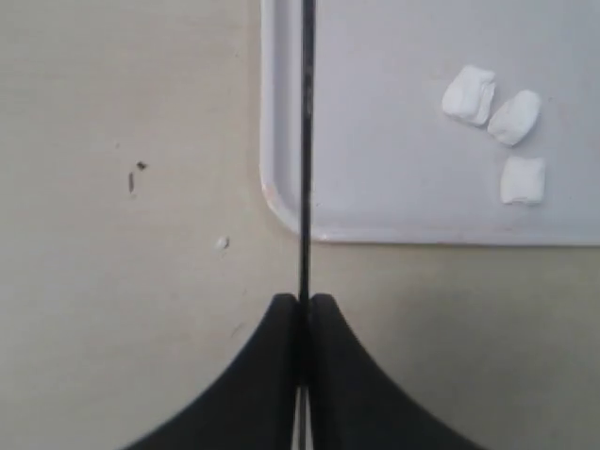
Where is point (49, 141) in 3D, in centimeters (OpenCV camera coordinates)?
(-10.6, -3.5, 19.7)

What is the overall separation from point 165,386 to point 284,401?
139 mm

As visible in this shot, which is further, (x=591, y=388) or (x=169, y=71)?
(x=591, y=388)

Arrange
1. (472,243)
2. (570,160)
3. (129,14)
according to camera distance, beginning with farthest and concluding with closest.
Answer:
(570,160) → (472,243) → (129,14)

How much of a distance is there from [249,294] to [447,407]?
0.365 feet

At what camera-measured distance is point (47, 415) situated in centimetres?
18.1

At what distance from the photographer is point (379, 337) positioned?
226 millimetres

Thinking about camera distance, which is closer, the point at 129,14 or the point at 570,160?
the point at 129,14

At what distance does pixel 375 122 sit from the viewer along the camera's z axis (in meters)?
0.24

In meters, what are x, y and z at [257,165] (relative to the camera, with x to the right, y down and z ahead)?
(-0.021, -0.029, 0.223)

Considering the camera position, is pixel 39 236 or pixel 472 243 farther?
pixel 472 243

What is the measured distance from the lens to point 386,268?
9.19 inches

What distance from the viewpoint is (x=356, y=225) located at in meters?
0.23

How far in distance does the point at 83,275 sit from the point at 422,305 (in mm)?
157

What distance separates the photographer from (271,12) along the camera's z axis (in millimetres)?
229

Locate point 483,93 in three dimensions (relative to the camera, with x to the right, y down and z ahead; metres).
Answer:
(0.100, -0.072, 0.252)

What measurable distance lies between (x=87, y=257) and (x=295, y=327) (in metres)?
0.13

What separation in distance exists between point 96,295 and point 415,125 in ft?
0.58

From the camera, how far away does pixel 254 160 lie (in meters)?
0.22

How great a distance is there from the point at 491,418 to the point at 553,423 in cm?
3.7

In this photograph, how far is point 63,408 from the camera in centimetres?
18.3

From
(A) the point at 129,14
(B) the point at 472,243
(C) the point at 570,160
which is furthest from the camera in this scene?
(C) the point at 570,160

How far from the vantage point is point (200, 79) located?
0.728 ft
